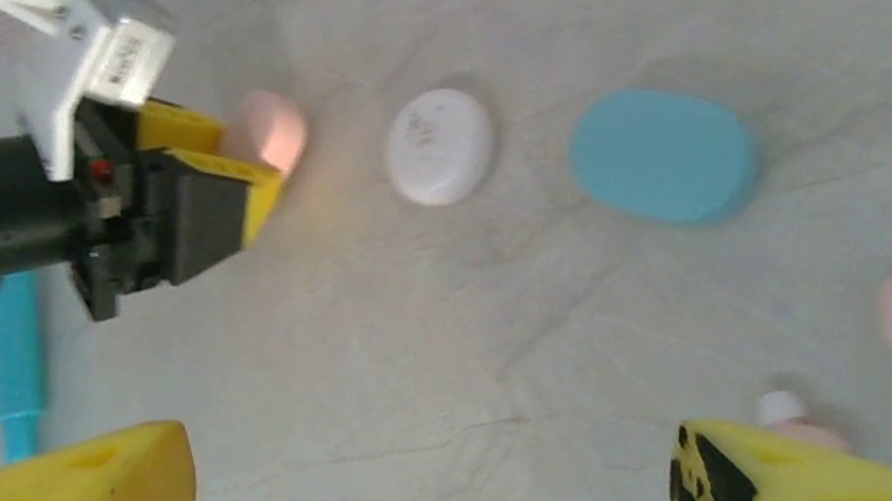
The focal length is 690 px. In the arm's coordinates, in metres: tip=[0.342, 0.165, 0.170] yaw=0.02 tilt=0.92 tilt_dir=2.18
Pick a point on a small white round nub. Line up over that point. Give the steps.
Small white round nub: at (440, 138)
Spot straight below the gripper: (727, 414)
Offset right in the picture ~ -0.092 m
Offset up in the picture ~ 0.107 m
Picture right, in the arm's axes = (cos(yaw), sin(yaw)) = (cos(0.02), sin(0.02)) = (1.000, 0.020)
Picture up, in the arm's axes = (-sin(yaw), cos(yaw)) = (-0.020, 1.000)
Move = offset right * picture right + offset up * picture up = -0.092 * (1.000, 0.020) + 0.107 * (-0.020, 1.000) = (-0.094, 0.105) m
New position = tip + move = (0.342, 0.165) + (-0.094, 0.105) = (0.248, 0.270) m
Distance to move = sqrt((-0.094)**2 + 0.105**2) = 0.141 m
Lined up before the move (within 0.02 m)? 0.141 >= 0.02, so no
